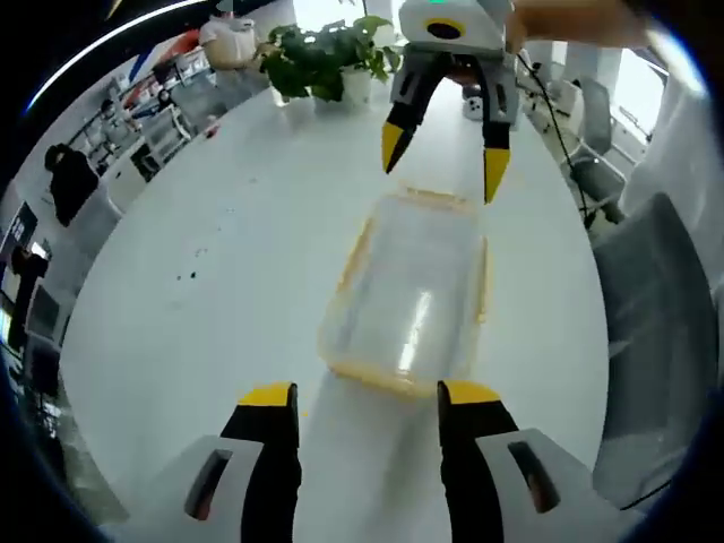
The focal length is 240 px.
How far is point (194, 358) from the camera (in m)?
0.221
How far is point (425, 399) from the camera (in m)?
0.192
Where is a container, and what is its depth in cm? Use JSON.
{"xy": [405, 313], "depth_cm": 23.8}
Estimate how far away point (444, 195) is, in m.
0.326
